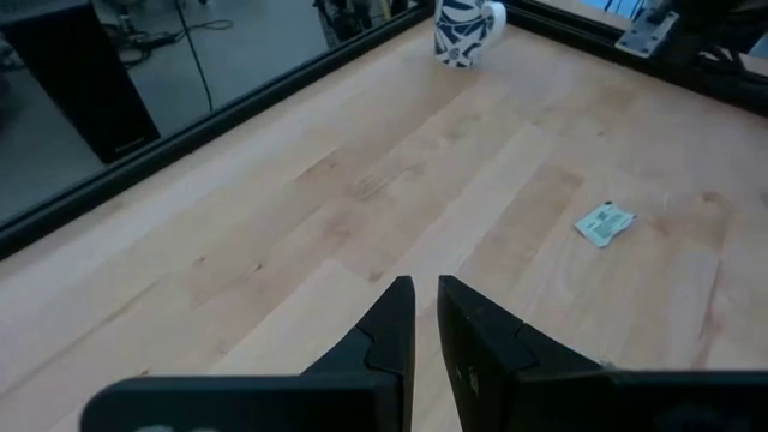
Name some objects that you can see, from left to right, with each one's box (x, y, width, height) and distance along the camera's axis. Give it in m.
black computer tower: [0, 0, 158, 163], 1.225 m
blue and white mug: [434, 0, 72, 67], 0.509 m
small white packet: [575, 202, 61, 45], 0.386 m

